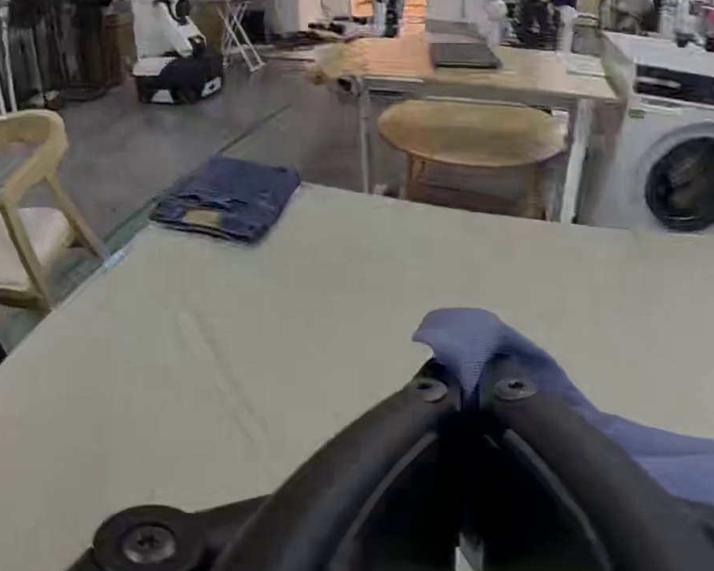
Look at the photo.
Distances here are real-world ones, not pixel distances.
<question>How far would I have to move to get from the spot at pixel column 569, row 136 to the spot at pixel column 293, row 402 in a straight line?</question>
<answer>about 1.33 meters</answer>
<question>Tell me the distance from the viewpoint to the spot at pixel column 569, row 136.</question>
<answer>about 1.39 meters</answer>
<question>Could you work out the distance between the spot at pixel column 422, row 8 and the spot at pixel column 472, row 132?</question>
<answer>about 5.01 meters</answer>
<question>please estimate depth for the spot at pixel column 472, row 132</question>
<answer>about 1.59 meters</answer>
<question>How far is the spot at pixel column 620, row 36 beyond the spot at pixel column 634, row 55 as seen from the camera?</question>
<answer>about 0.27 meters</answer>
